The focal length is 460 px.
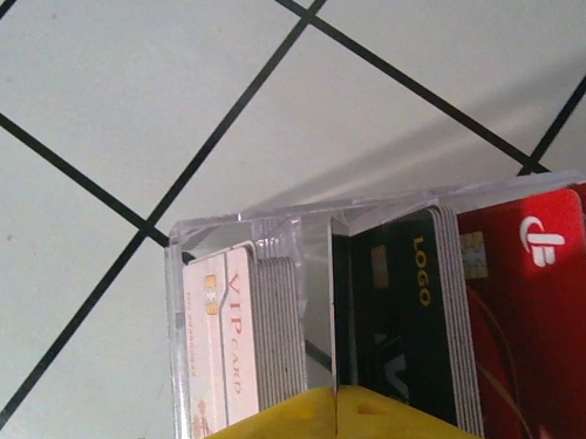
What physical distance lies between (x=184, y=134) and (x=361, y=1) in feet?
0.275

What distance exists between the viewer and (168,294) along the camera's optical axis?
0.166 metres

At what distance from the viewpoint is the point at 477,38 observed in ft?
0.563

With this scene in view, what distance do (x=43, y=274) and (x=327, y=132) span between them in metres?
0.115

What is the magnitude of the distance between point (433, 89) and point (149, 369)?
144 millimetres

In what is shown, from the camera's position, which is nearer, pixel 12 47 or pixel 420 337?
pixel 420 337

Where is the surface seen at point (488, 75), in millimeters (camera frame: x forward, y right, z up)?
(169, 72, 53)

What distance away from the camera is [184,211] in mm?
171

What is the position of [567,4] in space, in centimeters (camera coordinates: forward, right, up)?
(17.0, 10.4, 8.1)

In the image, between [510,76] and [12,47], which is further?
[12,47]

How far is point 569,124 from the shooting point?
16.3 cm

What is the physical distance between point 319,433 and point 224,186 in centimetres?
11.5

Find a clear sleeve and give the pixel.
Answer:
(243,230)

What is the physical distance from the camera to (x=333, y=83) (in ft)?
0.570

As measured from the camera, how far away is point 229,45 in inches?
7.09

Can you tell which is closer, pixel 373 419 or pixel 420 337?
pixel 373 419

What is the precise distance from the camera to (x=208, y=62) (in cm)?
18.0

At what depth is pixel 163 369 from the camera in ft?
0.535
